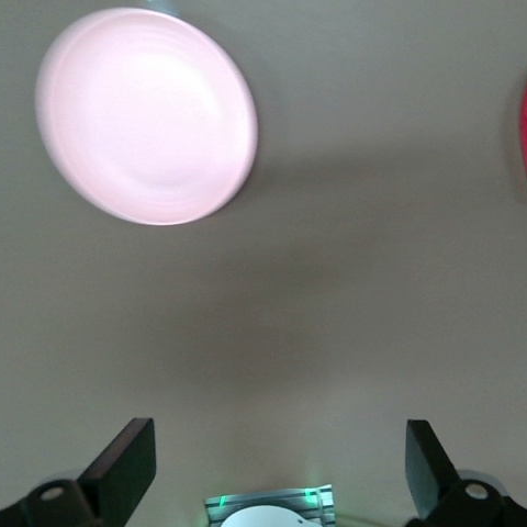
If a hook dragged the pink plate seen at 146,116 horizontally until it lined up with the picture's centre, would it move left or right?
Right.
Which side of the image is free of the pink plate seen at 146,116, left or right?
Right.
